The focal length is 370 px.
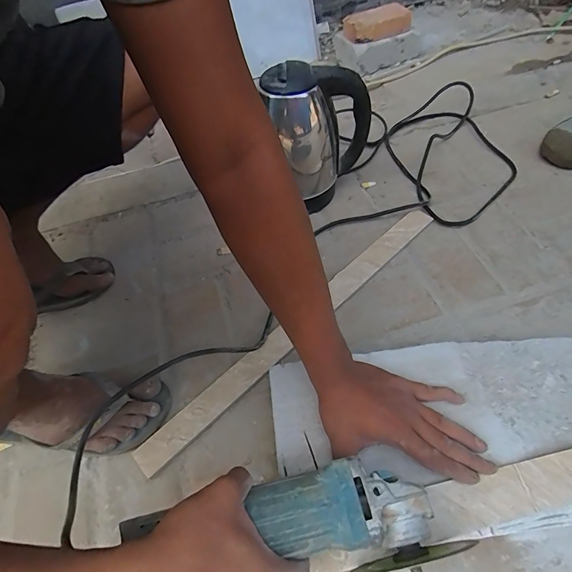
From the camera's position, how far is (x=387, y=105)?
3.128 feet

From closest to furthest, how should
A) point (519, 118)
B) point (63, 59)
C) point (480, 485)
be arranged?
point (480, 485)
point (63, 59)
point (519, 118)

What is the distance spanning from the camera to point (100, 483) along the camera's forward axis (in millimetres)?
464

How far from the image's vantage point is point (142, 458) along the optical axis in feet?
1.525

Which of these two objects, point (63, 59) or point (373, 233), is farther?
point (373, 233)

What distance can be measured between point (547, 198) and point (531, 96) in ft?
1.276

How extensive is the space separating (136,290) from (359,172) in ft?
1.654

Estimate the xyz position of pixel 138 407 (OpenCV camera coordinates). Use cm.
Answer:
(-19.5, 16.2, 48.7)

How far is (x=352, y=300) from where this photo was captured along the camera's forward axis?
589 millimetres

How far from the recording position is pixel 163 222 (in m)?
0.738

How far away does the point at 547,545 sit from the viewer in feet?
1.287

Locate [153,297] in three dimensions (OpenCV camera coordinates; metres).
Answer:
(-0.225, 0.019, 0.624)

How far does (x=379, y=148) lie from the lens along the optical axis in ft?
2.681

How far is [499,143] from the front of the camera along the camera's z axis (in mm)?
781

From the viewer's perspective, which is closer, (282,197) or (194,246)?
(282,197)

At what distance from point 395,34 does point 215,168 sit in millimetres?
967

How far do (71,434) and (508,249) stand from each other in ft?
2.338

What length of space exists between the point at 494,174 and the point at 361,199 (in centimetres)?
28.6

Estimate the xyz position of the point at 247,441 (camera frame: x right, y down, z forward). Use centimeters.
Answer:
(-5.0, 20.3, 47.9)

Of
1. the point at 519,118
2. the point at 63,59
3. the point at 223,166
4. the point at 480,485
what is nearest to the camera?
the point at 223,166

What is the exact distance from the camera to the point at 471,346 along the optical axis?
456 millimetres

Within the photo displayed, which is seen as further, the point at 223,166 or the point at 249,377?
the point at 249,377

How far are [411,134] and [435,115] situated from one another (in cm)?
6.7
